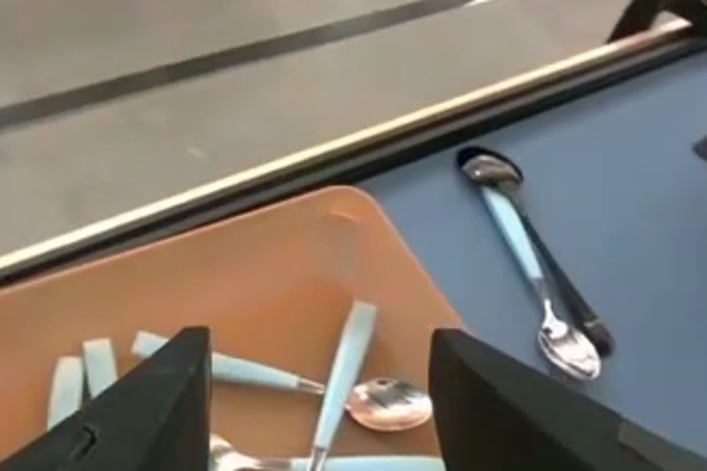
Turn the image a quarter turn counterclockwise. Which of the shiny spoon at (388, 405) or the dark spoon at (483, 165) would then be further left?
The dark spoon
When handing tools across in bottom-to-top image order, which of the dark spoon at (483, 165) or the shiny spoon at (388, 405) passes over first?
The shiny spoon
